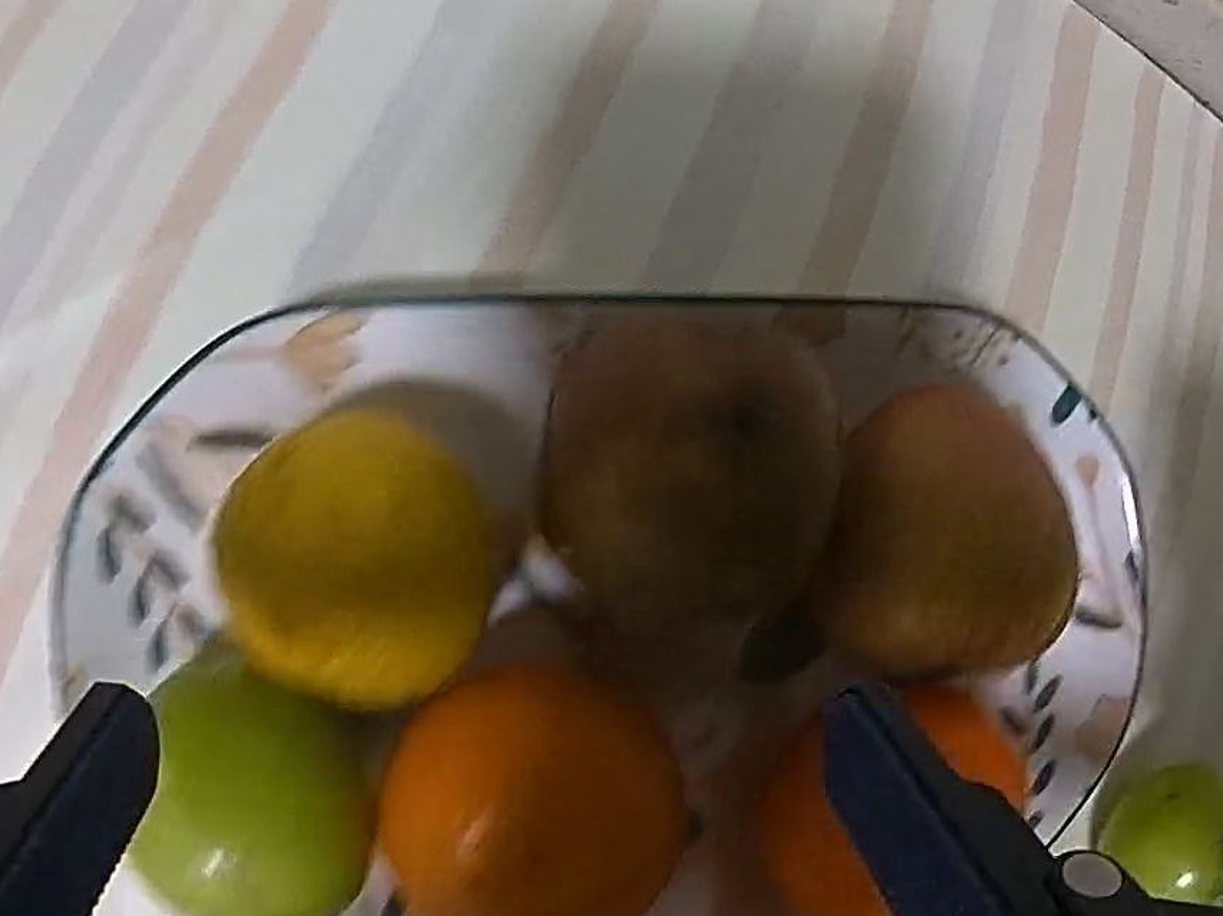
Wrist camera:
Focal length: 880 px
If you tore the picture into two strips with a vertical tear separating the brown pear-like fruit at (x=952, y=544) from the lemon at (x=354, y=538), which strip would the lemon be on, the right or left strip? left
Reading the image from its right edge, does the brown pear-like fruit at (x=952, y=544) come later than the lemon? no
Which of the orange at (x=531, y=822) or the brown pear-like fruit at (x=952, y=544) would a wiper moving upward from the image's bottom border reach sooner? the orange
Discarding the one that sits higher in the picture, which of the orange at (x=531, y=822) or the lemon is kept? the orange
